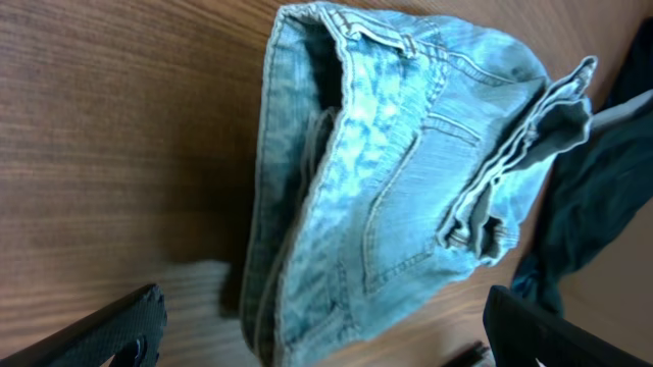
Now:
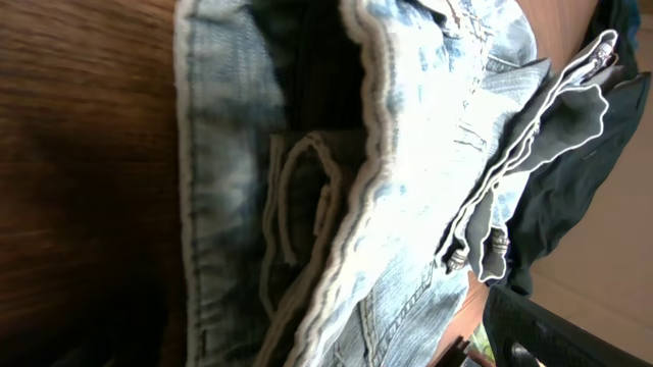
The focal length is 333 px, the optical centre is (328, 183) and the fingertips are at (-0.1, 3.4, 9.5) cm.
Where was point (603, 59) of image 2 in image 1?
[585, 79]
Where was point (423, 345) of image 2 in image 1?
[416, 294]
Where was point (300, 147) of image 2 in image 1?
[324, 115]
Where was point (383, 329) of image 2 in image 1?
[381, 268]
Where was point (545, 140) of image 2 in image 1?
[544, 145]
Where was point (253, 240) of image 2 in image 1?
[294, 172]
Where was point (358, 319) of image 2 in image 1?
[360, 249]
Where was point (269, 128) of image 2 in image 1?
[309, 107]
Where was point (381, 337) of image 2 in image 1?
[379, 273]
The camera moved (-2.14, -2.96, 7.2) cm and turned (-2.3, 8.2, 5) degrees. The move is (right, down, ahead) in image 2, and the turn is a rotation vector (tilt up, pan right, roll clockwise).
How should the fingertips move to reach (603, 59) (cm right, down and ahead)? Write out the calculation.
In image 1: (585, 79)
Lens distortion: small
With the camera's turn undone = (585, 79) rotated by (2.3, -8.2, -5) degrees = (510, 56)
Parallax in x = 510 - 603 = -93 px
Pixels from centre = 510 - 328 = 182 px
Depth = (focal length * move right - pixels from centre * move ahead) / parallax = (333 * (-2.14) - 182 * 7.2) / (-93) = (-712.62 - 1310.4) / (-93) = -2023.02 / (-93) = 21.8 cm
Right of the camera: about 18.3 cm
Down from the camera: about -8.2 cm
From the fingertips = (right, down, depth) - fingertips = (18.3, -8.2, 21.8) - (-0.1, 3.4, 9.5) = (18.4, -11.6, 12.3) cm
If I closed now, would that point be between the fingertips? no
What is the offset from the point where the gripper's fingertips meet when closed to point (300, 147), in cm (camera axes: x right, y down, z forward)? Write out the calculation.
In image 1: (324, 115)
Lens distortion: small
With the camera's turn undone = (324, 115) rotated by (2.3, -8.2, -5) degrees = (269, 103)
Parallax in y = 103 - 147 = -44 px
Pixels from centre = 103 - 183 = -80 px
Depth = (focal length * move down - pixels from centre * move ahead) / parallax = (333 * (-2.96) - (-80) * 7.2) / (-44) = (-985.68 - (-576)) / (-44) = -409.68 / (-44) = 9.3 cm
Right of the camera = (x - centre x) * depth / focal length = (300 - 328) * 9.3 / 333 = -0.8 cm
Down from the camera = (y - centre y) * depth / focal length = (147 - 183) * 9.3 / 333 = -1.0 cm
From the fingertips = (right, down, depth) - fingertips = (-0.8, -1.0, 9.3) - (-0.1, 3.4, 9.5) = (-0.7, -4.4, -0.2) cm
If I closed now, would that point be between the fingertips? no
